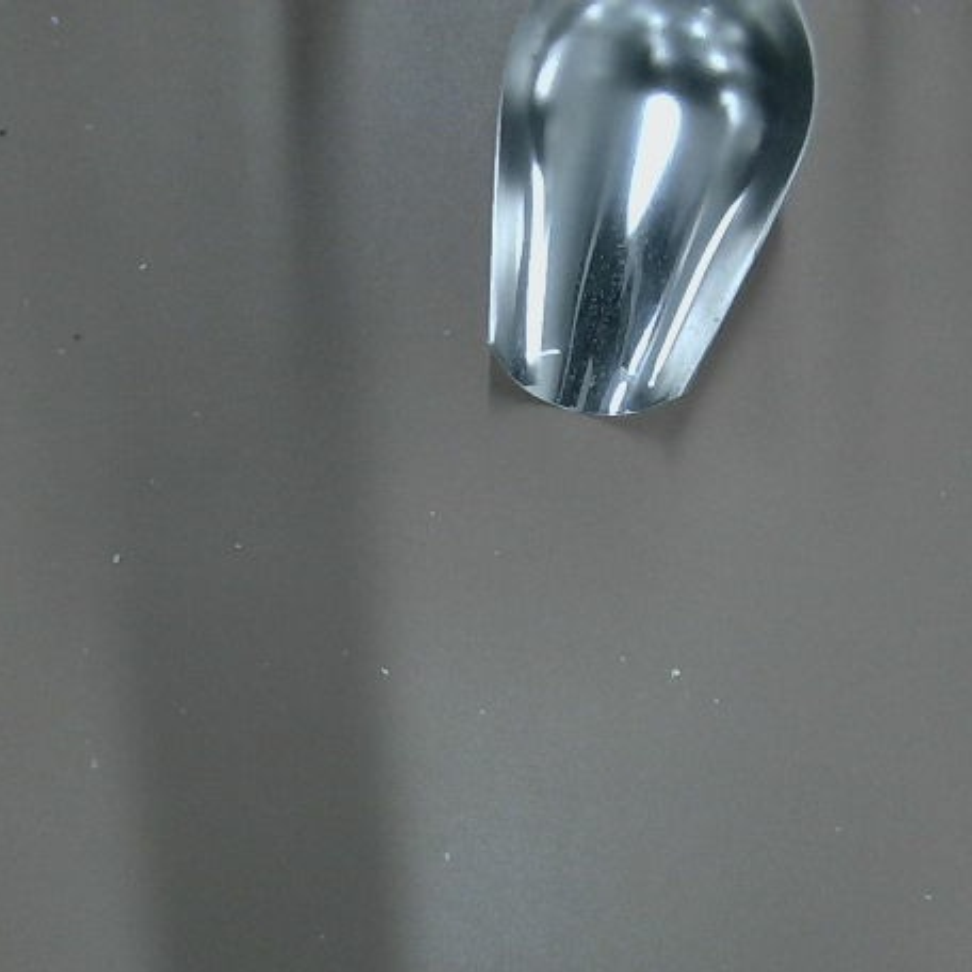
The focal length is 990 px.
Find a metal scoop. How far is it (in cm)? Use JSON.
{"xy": [649, 195], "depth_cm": 32.0}
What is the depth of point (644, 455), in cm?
34.5
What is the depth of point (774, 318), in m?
0.343
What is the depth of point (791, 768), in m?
0.348
